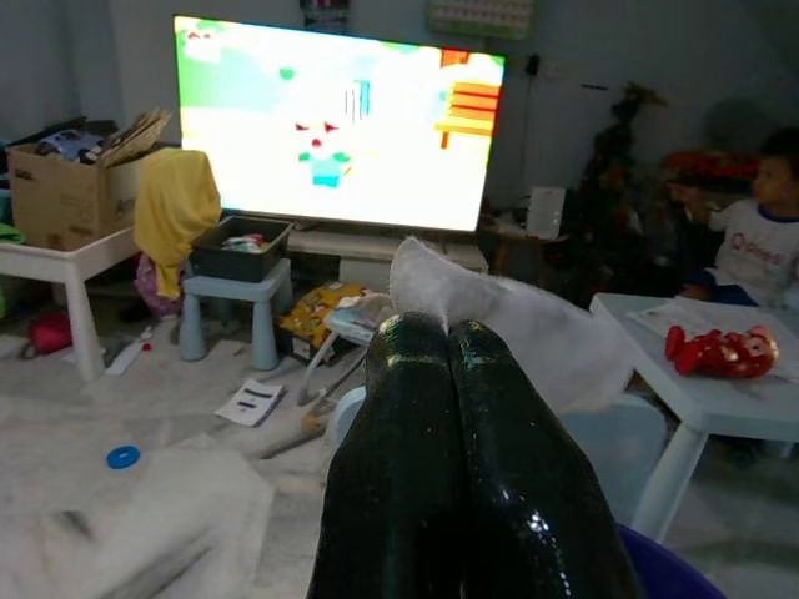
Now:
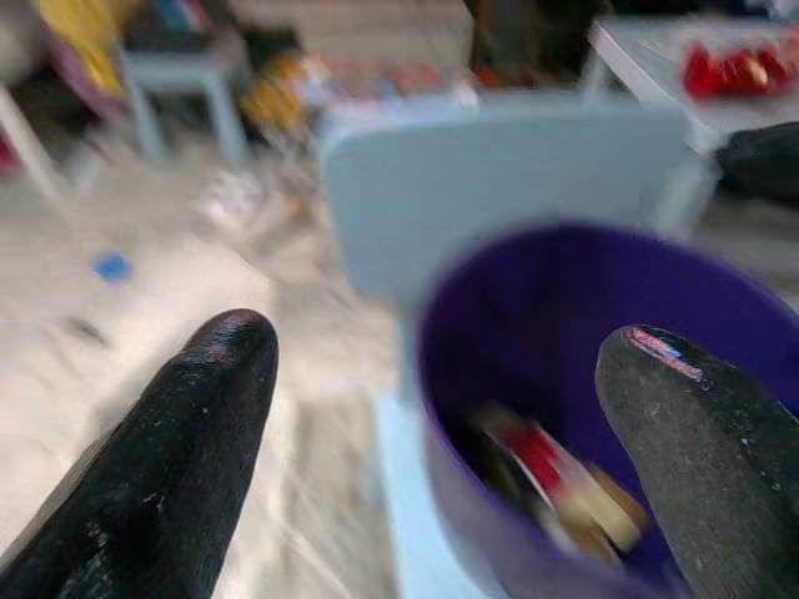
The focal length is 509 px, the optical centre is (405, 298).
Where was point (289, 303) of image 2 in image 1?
[286, 519]
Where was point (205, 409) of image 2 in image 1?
on the gripper
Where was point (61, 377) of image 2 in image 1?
[35, 578]
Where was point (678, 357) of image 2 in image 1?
on the gripper
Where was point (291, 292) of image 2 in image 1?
[289, 508]
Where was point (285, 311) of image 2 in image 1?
[281, 527]
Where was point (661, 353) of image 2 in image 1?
on the gripper
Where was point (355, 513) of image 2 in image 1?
out of view
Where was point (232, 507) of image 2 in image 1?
on the gripper
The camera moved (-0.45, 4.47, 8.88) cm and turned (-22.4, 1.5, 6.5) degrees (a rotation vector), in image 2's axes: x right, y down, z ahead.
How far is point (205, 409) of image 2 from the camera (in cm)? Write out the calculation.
Match in image 1: it moves with the camera, so can't triangulate
Depth ≈ 6.8 cm
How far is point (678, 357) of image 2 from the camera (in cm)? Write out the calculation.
Match in image 1: it moves with the camera, so can't triangulate
Depth ≈ 8.2 cm
